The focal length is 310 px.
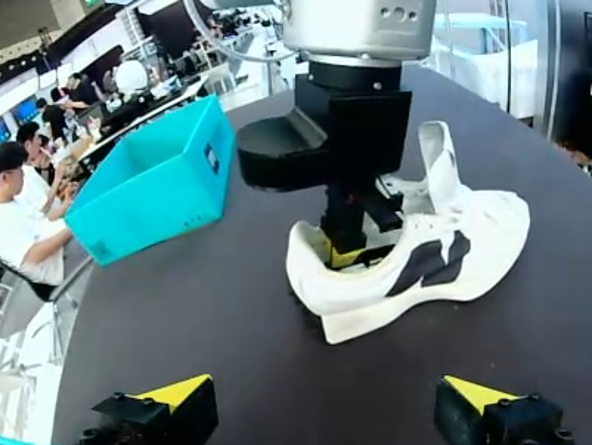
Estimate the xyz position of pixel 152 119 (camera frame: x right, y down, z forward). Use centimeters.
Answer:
(-100.0, -73.8, 193.7)

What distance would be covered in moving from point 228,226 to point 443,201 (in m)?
0.359

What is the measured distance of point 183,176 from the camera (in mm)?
474

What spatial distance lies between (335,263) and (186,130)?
66.5 centimetres

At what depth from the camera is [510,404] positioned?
63mm

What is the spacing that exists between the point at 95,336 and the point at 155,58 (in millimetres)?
6527

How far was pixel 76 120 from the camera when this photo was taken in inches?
92.74

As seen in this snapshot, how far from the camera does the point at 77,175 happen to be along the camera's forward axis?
2.036 meters

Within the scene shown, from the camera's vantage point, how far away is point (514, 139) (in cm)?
48.2

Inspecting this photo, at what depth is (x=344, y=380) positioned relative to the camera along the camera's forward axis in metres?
0.270

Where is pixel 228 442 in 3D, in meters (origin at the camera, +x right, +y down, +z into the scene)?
(-0.074, 0.214, 0.250)

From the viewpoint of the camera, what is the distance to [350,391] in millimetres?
260

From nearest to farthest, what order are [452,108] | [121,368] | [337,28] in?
[337,28] → [121,368] → [452,108]

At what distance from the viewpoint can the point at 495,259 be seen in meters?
0.274

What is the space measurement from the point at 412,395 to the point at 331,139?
22.8cm

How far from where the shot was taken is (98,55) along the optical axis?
16.555ft

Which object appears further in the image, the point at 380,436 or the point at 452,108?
the point at 452,108

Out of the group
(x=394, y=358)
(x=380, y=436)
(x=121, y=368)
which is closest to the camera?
(x=380, y=436)

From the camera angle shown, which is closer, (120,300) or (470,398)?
(470,398)

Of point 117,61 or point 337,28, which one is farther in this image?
point 117,61

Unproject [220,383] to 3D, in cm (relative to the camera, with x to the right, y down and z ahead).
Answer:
(-8.7, 17.3, 30.5)

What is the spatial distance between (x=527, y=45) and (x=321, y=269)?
258.4cm

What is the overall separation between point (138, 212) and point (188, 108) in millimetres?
372
